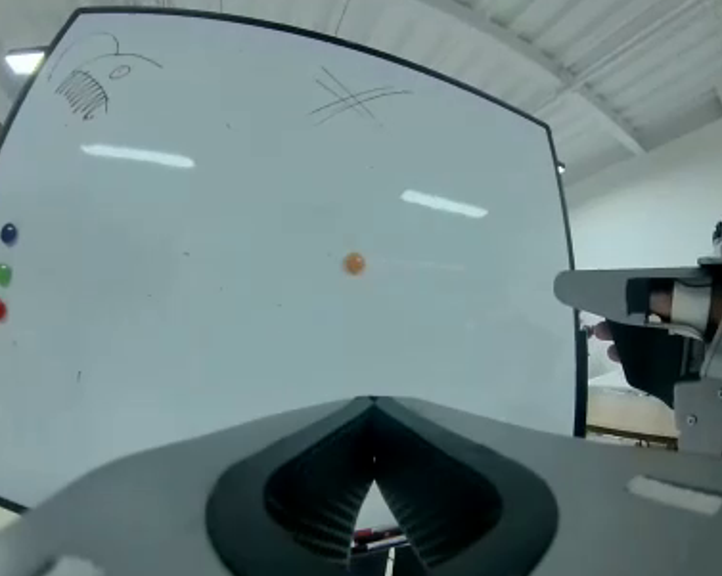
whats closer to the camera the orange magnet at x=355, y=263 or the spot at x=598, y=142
orange magnet at x=355, y=263
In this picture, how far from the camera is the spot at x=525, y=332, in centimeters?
53.9
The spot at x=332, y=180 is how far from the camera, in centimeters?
44.0
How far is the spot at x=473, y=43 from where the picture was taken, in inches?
56.3
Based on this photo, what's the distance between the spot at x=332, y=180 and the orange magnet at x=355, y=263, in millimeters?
138
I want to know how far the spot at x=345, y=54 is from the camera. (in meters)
0.480
